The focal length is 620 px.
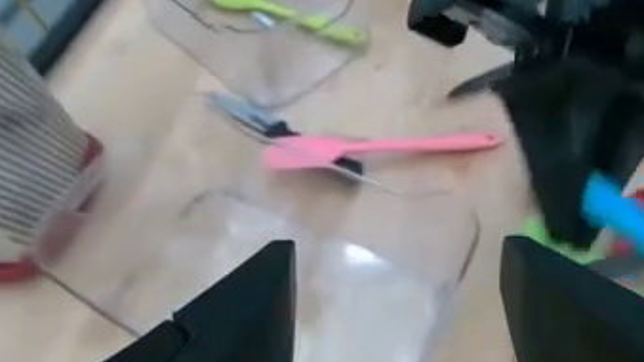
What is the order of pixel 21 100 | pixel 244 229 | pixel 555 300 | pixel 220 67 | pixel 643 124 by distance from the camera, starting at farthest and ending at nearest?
pixel 220 67
pixel 244 229
pixel 21 100
pixel 643 124
pixel 555 300

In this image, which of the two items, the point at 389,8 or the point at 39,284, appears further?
the point at 389,8

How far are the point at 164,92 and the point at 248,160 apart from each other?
0.418ft

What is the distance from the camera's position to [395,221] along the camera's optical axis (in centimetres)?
50.2

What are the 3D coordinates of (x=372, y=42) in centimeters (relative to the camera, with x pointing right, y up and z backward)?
(5.2, 14.3, -63.0)

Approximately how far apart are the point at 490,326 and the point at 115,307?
27.9 centimetres

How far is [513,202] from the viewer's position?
0.503 m

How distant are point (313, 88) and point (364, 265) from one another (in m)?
0.199

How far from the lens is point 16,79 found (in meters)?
0.446

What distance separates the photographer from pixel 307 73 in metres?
0.610

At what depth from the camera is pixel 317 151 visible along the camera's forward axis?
20.88 inches

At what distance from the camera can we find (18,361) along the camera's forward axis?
45.4 centimetres

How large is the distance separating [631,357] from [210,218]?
467 millimetres

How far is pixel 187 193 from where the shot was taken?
0.534 m

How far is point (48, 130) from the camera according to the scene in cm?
48.6

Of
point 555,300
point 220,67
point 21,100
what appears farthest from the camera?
point 220,67

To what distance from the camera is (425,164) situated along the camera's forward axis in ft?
1.748

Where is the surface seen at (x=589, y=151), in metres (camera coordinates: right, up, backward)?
(0.113, 0.012, -0.256)

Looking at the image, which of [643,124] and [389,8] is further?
[389,8]

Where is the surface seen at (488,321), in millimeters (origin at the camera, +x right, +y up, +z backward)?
(120, -100, -446)

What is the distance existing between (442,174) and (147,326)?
0.265 m

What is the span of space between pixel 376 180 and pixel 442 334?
5.69 inches
